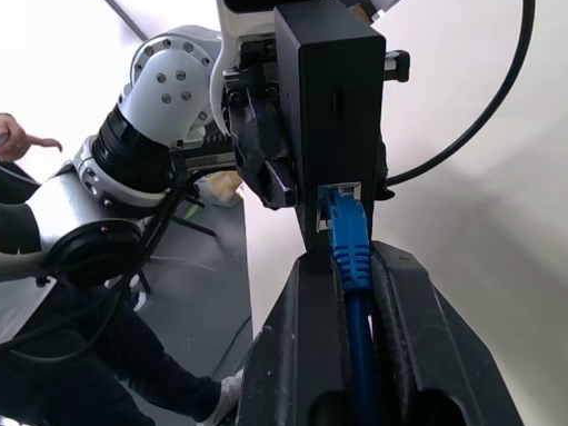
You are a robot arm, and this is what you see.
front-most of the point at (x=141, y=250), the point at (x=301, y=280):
point at (x=301, y=280)
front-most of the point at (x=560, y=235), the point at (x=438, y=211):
point at (x=560, y=235)
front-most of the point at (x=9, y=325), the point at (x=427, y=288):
point at (x=427, y=288)
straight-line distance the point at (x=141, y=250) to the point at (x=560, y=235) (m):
0.257
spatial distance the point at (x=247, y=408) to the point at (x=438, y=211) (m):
0.256
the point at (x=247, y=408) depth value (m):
0.059
